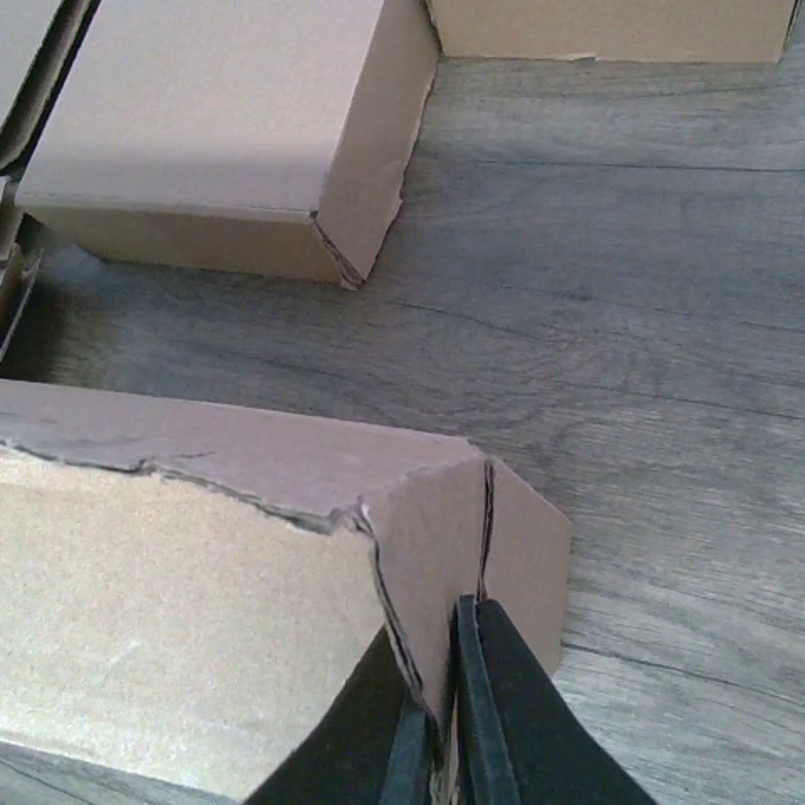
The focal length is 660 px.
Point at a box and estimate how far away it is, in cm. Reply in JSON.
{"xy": [232, 135], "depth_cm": 31.8}
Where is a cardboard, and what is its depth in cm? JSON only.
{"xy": [512, 29], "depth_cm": 35.0}
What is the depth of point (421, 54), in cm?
36.0
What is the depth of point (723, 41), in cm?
32.2
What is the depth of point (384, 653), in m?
0.075
